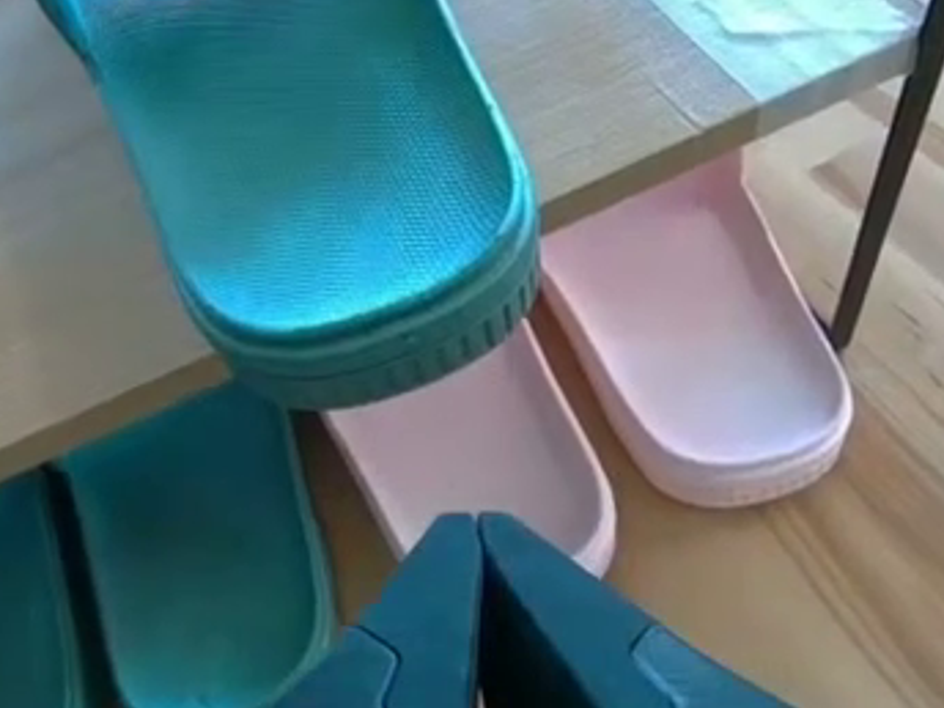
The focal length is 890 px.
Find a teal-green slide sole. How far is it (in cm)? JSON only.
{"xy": [251, 12], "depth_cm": 23.8}
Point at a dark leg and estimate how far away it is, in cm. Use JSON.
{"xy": [920, 80], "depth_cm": 23.1}
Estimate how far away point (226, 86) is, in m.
0.224
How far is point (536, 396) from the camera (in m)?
0.326
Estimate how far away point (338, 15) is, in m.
0.230
